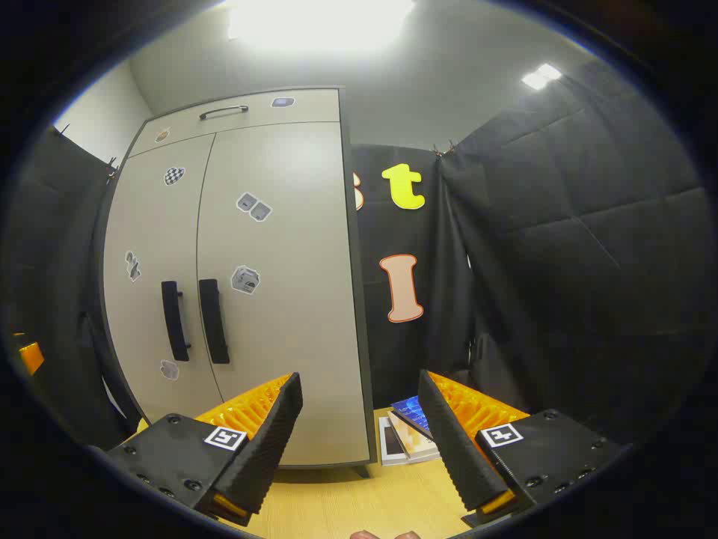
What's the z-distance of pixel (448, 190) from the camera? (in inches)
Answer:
42.2 inches
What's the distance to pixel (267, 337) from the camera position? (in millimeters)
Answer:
334 millimeters
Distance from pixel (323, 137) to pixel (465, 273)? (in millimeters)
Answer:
859 millimeters
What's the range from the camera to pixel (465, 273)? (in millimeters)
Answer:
981 millimeters
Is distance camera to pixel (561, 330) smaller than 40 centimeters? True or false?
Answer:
false
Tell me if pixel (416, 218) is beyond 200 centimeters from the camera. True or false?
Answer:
false
